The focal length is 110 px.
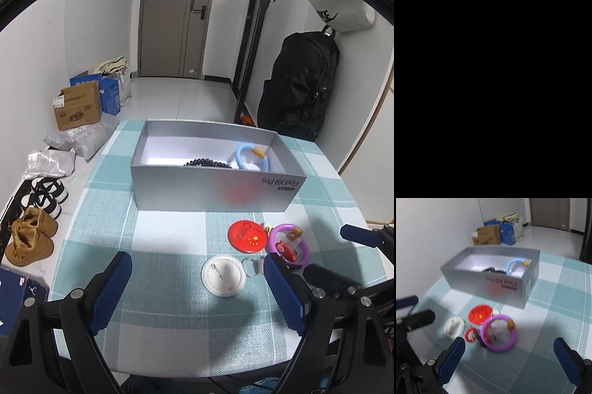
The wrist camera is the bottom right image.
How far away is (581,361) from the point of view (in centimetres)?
5.1

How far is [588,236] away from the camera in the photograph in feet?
1.894

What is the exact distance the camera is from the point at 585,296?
0.155m

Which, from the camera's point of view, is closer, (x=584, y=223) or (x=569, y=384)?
(x=569, y=384)

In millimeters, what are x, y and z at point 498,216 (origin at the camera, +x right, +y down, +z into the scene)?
(26, -1154, 1326)

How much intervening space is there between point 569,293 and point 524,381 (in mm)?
165

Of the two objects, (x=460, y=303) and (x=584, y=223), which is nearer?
(x=460, y=303)

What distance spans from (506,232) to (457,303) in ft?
3.990

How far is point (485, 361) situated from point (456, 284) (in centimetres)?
16.2

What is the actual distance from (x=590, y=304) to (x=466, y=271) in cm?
21.9

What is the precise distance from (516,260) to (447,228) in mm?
991

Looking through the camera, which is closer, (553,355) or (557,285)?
(553,355)

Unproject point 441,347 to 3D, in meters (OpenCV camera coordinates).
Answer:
(-0.088, 0.080, 0.155)

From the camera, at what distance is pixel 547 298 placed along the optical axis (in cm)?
17.5

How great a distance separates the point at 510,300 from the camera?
0.171 m

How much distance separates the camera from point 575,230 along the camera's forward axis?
1.483 metres

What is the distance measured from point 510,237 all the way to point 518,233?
0.238 metres

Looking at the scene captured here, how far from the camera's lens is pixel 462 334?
6.42 inches

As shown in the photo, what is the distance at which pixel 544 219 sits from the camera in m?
1.755

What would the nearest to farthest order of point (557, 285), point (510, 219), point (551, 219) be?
point (557, 285), point (510, 219), point (551, 219)

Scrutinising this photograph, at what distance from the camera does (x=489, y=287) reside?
17.5 cm

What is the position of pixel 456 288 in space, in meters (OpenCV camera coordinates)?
(-0.084, -0.017, 0.240)

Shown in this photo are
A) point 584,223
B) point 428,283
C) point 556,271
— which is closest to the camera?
point 556,271
